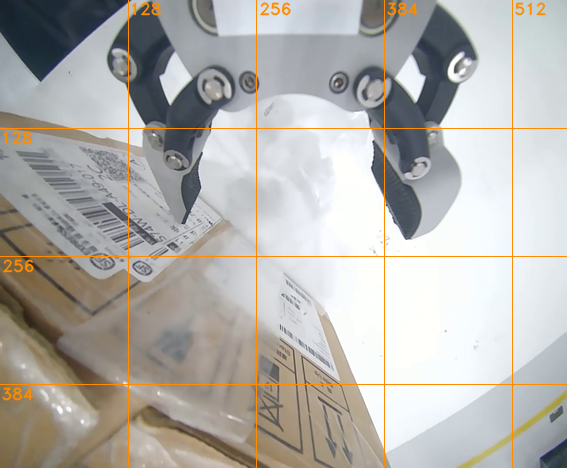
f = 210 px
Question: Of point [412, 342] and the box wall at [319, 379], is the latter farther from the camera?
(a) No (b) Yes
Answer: (a)

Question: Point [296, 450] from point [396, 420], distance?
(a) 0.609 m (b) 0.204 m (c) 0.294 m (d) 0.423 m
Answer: (c)

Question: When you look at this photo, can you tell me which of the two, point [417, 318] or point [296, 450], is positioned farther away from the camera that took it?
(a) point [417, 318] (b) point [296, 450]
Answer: (a)

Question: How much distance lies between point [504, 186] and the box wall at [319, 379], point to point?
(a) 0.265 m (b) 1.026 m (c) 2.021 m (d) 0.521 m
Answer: (a)

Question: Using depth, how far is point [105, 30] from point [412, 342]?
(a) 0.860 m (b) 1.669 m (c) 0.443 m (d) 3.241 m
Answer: (c)

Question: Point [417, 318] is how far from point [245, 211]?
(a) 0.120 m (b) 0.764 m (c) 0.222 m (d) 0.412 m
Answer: (c)

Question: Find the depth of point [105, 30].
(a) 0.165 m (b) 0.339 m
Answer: (a)

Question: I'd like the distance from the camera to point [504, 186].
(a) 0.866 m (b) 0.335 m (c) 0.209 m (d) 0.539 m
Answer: (c)

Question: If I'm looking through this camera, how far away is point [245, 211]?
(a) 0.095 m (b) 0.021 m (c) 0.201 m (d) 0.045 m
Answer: (c)

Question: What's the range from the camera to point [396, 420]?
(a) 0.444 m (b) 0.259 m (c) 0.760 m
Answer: (b)

